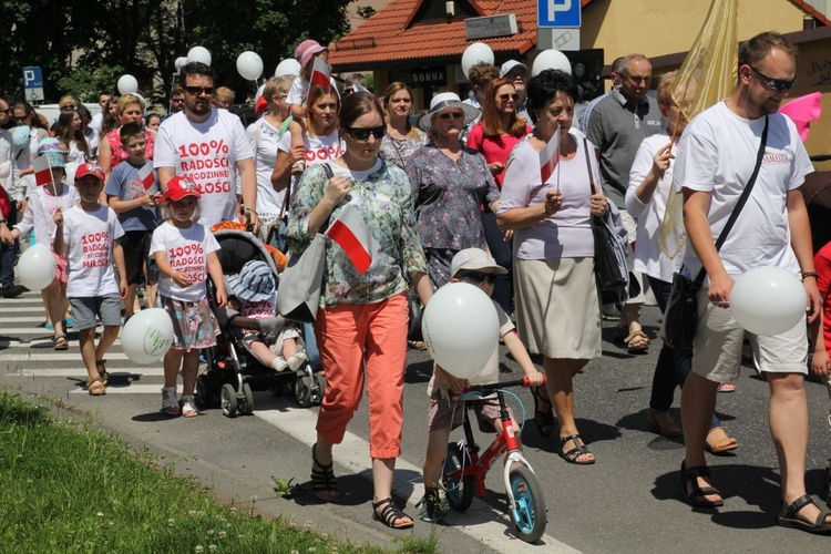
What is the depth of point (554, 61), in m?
11.66
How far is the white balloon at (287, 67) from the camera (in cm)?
1360.5
